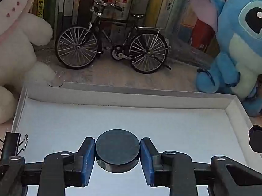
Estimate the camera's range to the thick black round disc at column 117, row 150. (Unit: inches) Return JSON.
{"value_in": 4.9}
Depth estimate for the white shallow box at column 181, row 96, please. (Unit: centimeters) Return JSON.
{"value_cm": 30.2}
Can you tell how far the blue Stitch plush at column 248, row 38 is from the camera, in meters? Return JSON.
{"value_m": 0.263}
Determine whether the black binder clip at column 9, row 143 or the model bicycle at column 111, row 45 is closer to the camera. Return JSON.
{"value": "black binder clip"}
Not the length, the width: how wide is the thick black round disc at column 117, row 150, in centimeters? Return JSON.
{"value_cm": 2.5}
